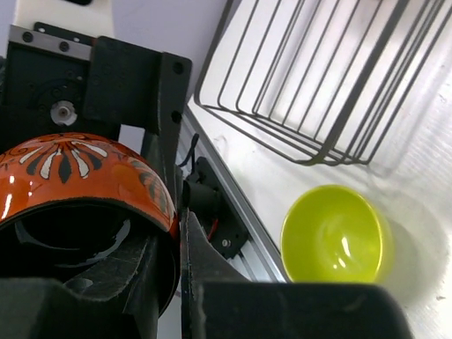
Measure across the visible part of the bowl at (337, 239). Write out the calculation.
Real size ≈ 10.7 cm
Opposite edges: (282, 233), (390, 233)
Size in pixels = 390 - 282 = 108 px
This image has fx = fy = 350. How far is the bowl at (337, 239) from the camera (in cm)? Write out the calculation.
Depth = focal length * real size / size in pixels = 350 * 10.7 / 108 = 34.7 cm
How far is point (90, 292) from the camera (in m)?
0.039
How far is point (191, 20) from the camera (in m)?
0.674
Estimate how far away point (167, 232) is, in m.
0.113
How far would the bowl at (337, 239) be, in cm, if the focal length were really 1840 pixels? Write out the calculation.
Depth = focal length * real size / size in pixels = 1840 * 10.7 / 108 = 182.3 cm
